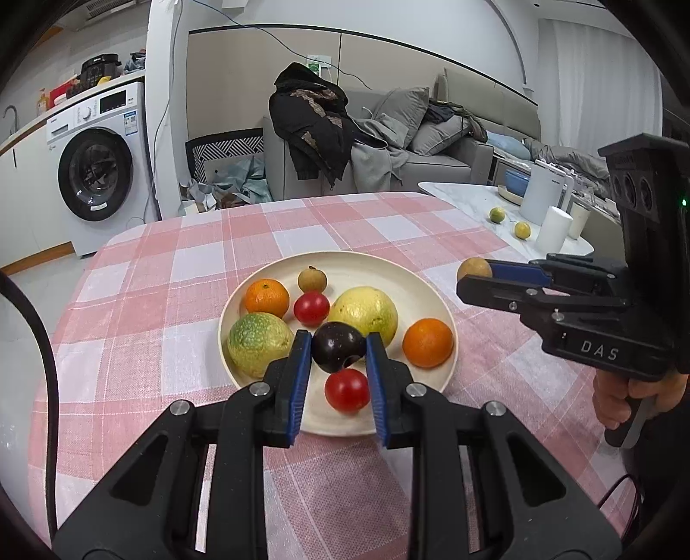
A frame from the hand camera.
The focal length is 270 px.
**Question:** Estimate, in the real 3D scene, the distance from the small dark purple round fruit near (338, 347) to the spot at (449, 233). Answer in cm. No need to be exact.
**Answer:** The small dark purple round fruit near (338, 347) and the spot at (449, 233) are 36 centimetres apart.

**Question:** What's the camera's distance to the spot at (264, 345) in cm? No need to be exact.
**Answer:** Looking through the camera, the spot at (264, 345) is about 16 centimetres away.

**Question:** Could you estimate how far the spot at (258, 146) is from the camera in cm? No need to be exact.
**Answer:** The spot at (258, 146) sits 158 centimetres from the camera.

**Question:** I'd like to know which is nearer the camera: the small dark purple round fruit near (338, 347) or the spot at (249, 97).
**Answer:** Between the small dark purple round fruit near (338, 347) and the spot at (249, 97), the one closer to the camera is the small dark purple round fruit near (338, 347).

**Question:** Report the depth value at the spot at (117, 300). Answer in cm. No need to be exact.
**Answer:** From the lens, the spot at (117, 300) is about 23 centimetres away.

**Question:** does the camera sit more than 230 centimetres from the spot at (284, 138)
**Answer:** nope

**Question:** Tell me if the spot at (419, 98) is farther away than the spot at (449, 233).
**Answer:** yep

